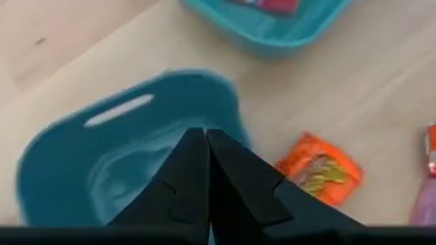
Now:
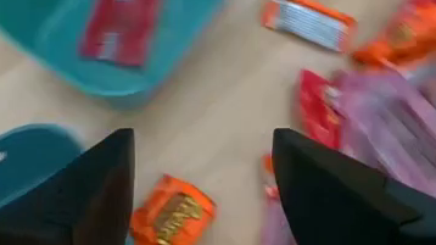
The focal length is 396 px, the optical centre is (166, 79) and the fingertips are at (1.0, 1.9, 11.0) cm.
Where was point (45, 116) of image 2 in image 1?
[185, 60]
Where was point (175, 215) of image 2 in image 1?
[315, 177]
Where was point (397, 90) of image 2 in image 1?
out of view
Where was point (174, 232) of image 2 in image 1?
[315, 194]
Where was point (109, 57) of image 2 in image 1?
[254, 2]
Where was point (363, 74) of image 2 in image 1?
out of view
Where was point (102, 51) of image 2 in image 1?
out of view
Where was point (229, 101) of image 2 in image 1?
[390, 61]
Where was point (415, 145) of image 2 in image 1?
out of view
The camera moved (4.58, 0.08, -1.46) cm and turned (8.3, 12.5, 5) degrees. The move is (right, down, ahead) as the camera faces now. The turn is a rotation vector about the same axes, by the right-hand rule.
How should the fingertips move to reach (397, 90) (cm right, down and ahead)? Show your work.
Match in image 1: out of view, so can't triangulate
Estimated depth ~ 30.7 cm
Right of the camera ~ 18.1 cm
Down from the camera ~ 0.9 cm
Offset = (right, down, depth) - fingertips = (18.1, 0.9, 30.7) - (1.0, 1.9, 11.0) = (17.1, -1.0, 19.7) cm
Between the fingers? no
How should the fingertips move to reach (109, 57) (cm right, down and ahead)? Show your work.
Match in image 1: (254, 2)
Lens distortion: small
Without the rotation = (254, 2) rotated by (-8.3, -12.5, -5) degrees = (161, 58)
Parallax in x = 161 - 109 = 52 px
Pixels from centre = 161 - 166 = -5 px
Depth = (focal length * move right - pixels from centre * move ahead) / parallax = (396 * 4.58 - (-5) * (-1.46)) / 52 = (1813.68 - 7.3) / 52 = 1806.38 / 52 = 34.7 cm
Right of the camera = (x - centre x) * depth / focal length = (109 - 166) * 34.7 / 396 = -5.0 cm
Down from the camera = (y - centre y) * depth / focal length = (57 - 79) * 34.7 / 396 = -1.9 cm
Offset = (right, down, depth) - fingertips = (-5.0, -1.9, 34.7) - (1.0, 1.9, 11.0) = (-6.0, -3.8, 23.7) cm
Between the fingers? no
